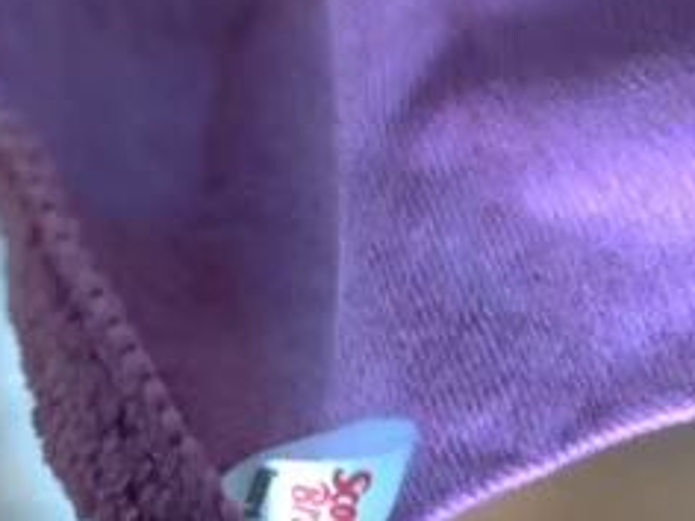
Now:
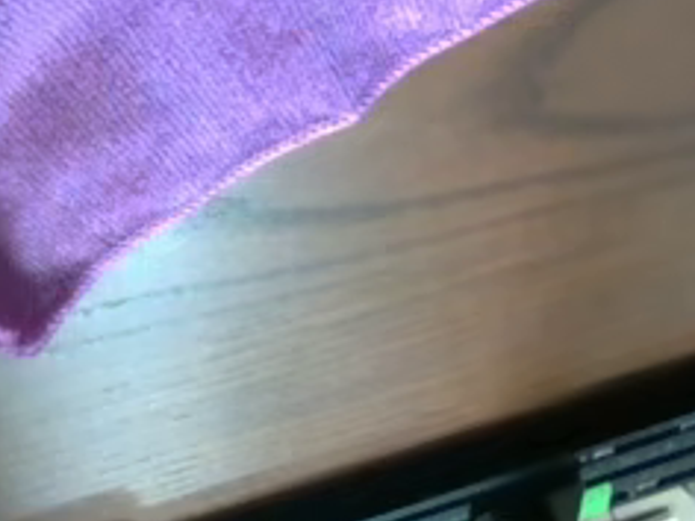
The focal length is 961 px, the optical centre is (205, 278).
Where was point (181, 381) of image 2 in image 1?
out of view
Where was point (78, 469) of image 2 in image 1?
out of view
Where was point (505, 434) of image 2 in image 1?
out of view
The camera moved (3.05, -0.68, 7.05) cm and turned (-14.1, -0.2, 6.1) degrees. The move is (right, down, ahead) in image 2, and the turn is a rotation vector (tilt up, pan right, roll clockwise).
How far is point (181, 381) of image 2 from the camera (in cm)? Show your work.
Match in image 1: out of view, so can't triangulate
Depth by eye ≈ 31.0 cm
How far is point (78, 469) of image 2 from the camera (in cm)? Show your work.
Match in image 1: out of view, so can't triangulate
Depth by eye ≈ 32.9 cm
